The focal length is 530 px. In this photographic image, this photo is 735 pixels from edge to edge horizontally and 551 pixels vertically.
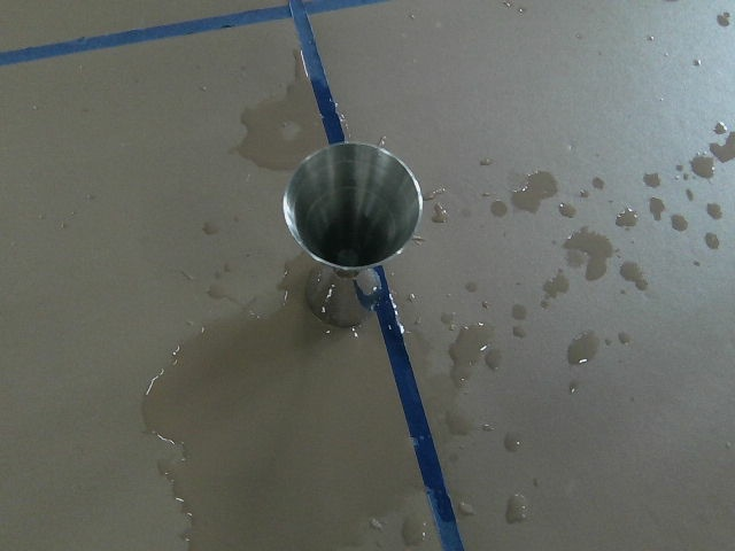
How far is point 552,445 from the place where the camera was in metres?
0.279

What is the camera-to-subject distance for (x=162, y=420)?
0.267 m

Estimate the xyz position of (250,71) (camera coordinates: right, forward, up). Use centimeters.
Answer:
(-7.2, 32.9, 12.8)

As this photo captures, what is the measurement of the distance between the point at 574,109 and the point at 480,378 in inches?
7.24

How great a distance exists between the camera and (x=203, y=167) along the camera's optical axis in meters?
0.308

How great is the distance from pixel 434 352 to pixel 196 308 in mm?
129

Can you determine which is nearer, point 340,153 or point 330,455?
point 340,153

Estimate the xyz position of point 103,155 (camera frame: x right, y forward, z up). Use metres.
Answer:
(-0.151, 0.306, 0.071)

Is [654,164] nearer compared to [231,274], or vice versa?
[231,274]

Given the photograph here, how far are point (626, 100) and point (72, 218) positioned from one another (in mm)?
343

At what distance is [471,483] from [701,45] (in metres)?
0.330

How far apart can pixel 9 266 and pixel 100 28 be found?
15.8 cm

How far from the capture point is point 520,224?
12.35 inches

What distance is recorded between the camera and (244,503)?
0.853 ft

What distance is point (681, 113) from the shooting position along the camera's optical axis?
13.59 inches

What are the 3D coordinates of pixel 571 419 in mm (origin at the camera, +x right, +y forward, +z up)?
(108, 283, -75)

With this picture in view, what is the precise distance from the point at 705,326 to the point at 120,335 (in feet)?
1.060

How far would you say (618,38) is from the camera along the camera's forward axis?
35.9 cm

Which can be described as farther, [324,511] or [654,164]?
[654,164]

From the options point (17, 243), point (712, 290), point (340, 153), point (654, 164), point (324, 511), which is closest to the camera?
point (340, 153)

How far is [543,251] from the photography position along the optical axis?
310mm

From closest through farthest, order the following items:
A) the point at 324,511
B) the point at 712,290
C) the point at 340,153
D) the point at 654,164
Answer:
1. the point at 340,153
2. the point at 324,511
3. the point at 712,290
4. the point at 654,164

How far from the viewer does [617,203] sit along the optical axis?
1.058 feet
